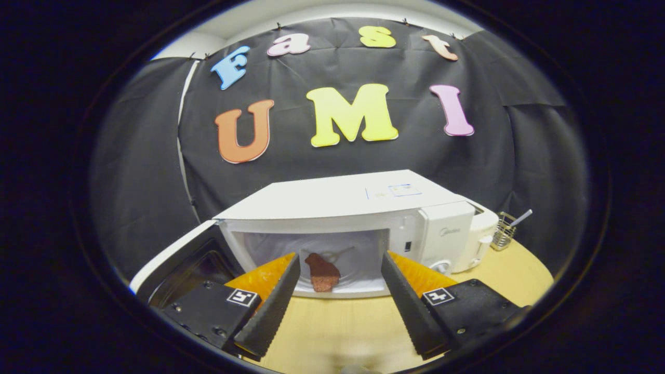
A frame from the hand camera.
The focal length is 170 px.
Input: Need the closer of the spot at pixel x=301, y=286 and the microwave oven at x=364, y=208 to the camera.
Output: Going with the microwave oven at x=364, y=208.
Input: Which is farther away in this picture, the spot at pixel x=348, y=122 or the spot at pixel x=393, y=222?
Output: The spot at pixel x=348, y=122 is farther.
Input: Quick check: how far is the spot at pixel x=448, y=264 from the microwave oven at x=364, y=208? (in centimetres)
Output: Somewhere around 17.8cm.
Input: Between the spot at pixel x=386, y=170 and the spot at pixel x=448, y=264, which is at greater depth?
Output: The spot at pixel x=386, y=170, it's more distant.
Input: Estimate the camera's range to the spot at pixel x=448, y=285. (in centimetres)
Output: About 7.1cm from the camera.
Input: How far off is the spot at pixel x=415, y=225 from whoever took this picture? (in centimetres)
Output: Its depth is about 21.5cm.
